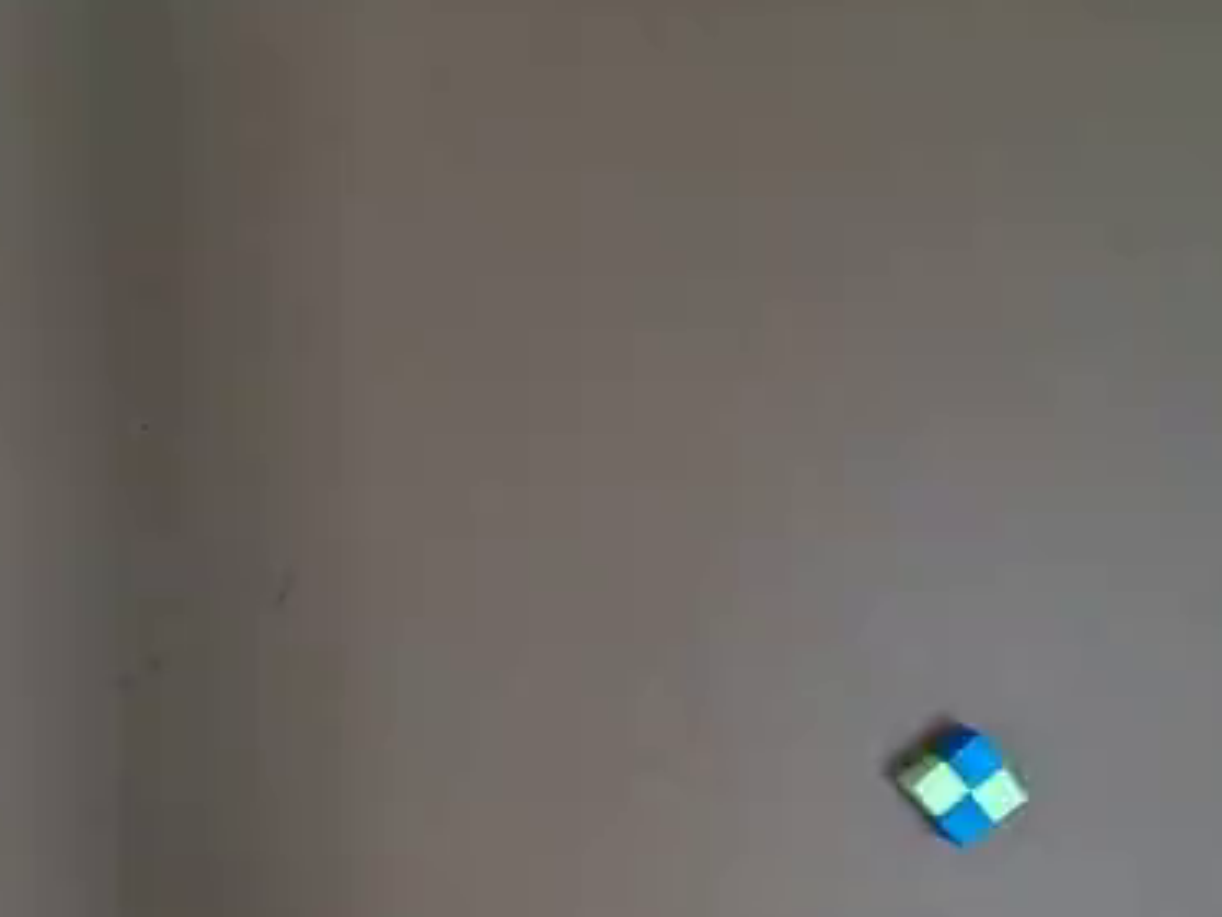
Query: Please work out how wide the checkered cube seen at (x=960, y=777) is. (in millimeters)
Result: Around 48 millimetres across.
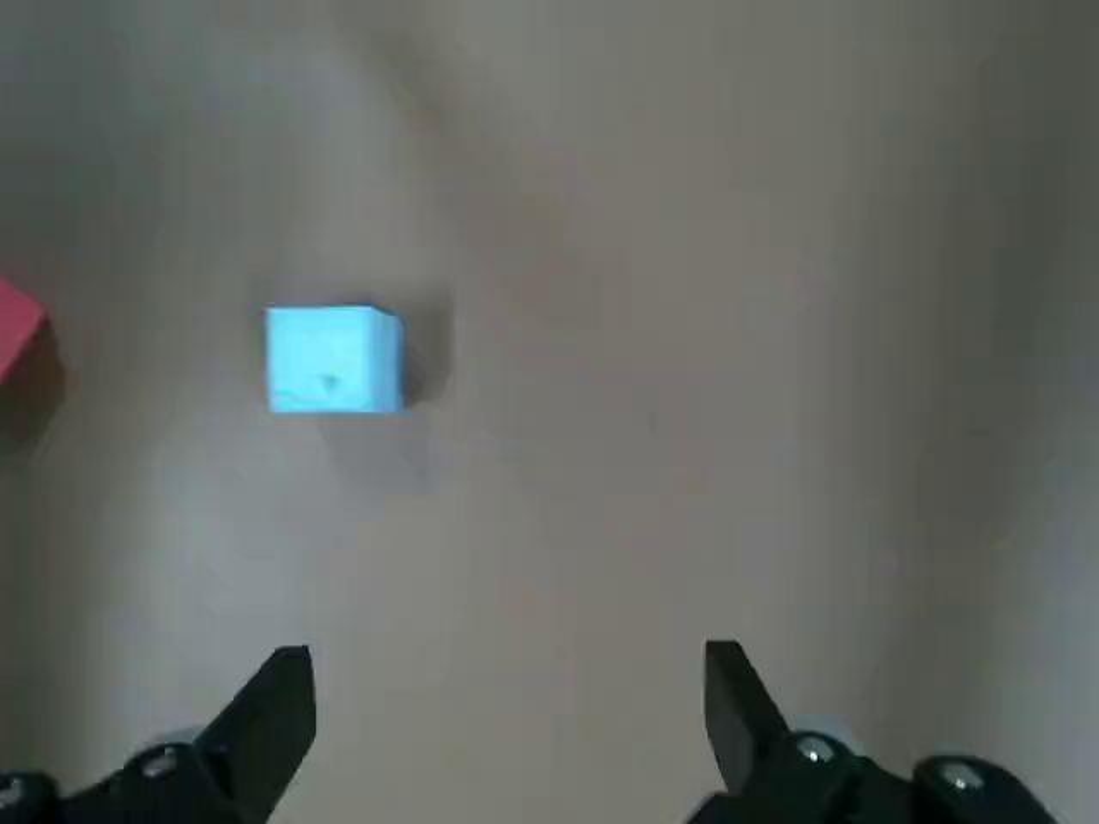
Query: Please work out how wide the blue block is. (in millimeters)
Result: Around 79 millimetres across.
